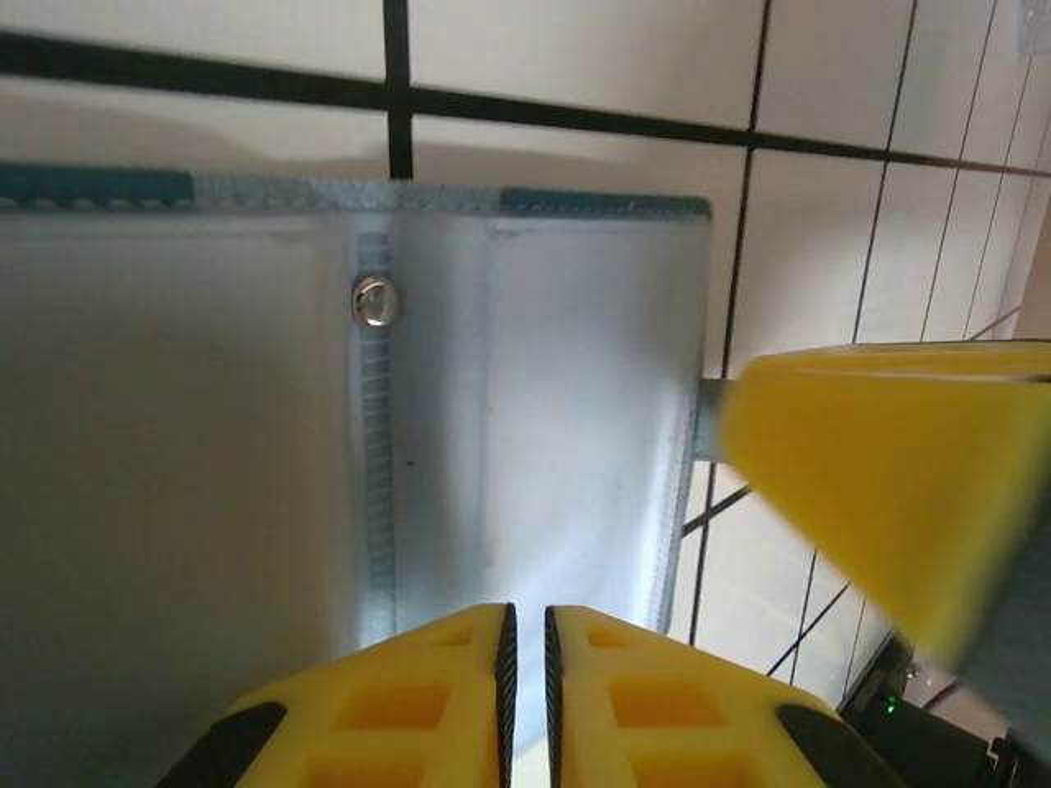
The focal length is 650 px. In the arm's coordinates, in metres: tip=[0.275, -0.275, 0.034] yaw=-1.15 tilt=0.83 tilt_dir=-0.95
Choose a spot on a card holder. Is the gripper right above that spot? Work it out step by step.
Card holder: at (493, 411)
Where the gripper would land: (455, 588)
Error right in the image ≈ 0.009 m
Error up in the image ≈ 0.028 m
Image right, in the arm's axes = (cos(yaw), sin(yaw)) = (cos(-1.15), sin(-1.15)) = (0.408, -0.913)
Image up, in the arm's axes = (-sin(yaw), cos(yaw)) = (0.913, 0.408)
Move = error right × image right + error up × image up = 0.009 × (0.408, -0.913) + 0.028 × (0.913, 0.408) = (0.029, 0.003) m
Target = tip + move = (0.275, -0.275) + (0.029, 0.003) = (0.304, -0.272) m
Length of the move = √(0.029² + 0.003²) = 0.029 m
Lined up (within 0.02 m)? 0.029 ≥ 0.02, so no
